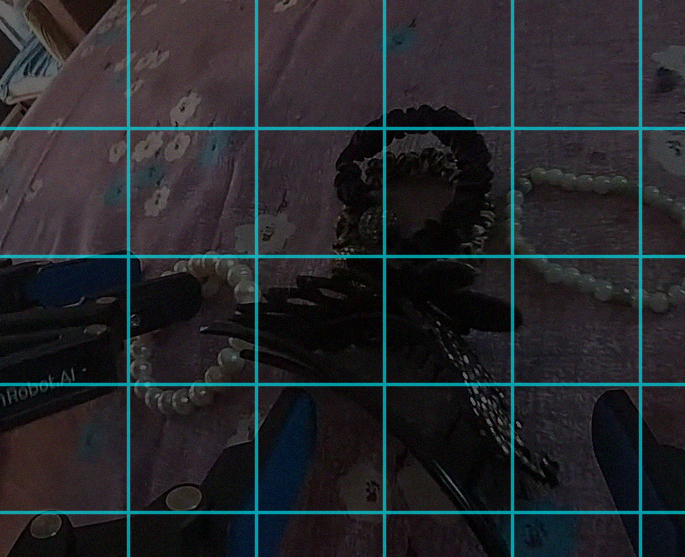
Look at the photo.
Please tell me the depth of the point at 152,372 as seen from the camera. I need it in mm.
I'd estimate 203 mm.
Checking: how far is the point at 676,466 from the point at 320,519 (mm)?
Close to 105 mm.
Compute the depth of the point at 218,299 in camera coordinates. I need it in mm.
Roughly 204 mm from the viewpoint.
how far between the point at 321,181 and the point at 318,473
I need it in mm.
Close to 113 mm.
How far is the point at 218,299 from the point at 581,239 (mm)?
It's about 138 mm.
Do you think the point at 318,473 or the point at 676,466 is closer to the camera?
That's the point at 676,466.
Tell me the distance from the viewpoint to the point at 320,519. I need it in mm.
Roughly 144 mm.
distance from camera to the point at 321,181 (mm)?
The depth is 206 mm.
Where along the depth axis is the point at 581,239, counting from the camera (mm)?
Looks like 145 mm.
